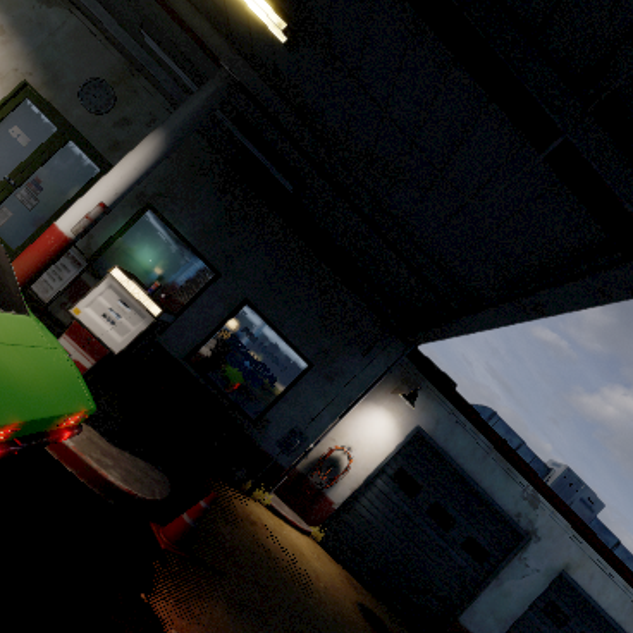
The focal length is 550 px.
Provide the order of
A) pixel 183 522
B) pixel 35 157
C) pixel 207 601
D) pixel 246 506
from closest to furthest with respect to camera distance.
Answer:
pixel 207 601, pixel 183 522, pixel 246 506, pixel 35 157

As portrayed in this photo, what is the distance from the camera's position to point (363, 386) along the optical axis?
33.6ft

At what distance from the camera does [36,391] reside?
13.1 ft

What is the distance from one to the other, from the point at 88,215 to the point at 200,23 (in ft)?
7.93

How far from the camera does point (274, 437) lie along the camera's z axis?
10108 mm

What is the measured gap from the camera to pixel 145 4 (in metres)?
8.32

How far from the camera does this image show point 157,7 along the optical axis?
7982 millimetres

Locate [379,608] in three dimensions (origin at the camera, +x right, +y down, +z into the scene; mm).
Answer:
(1250, 5871, 10228)

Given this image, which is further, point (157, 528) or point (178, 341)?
point (178, 341)

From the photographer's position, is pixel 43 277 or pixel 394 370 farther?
pixel 394 370

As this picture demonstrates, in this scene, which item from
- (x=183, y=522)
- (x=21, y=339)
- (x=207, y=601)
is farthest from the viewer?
(x=183, y=522)

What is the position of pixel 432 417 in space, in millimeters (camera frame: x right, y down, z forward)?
(2446, 2142, 11103)

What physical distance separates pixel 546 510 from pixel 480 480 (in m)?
1.64

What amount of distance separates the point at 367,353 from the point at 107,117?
601 centimetres

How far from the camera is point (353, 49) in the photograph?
4.51m

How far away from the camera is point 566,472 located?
12.0 metres

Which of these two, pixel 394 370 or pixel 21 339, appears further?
pixel 394 370

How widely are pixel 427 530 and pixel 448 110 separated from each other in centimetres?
933

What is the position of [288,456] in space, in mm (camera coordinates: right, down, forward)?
(-491, 2620, 9959)

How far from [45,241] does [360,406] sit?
21.3 ft

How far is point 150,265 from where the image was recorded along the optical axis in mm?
10435

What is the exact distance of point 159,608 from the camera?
460cm

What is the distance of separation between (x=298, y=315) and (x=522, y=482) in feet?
19.4
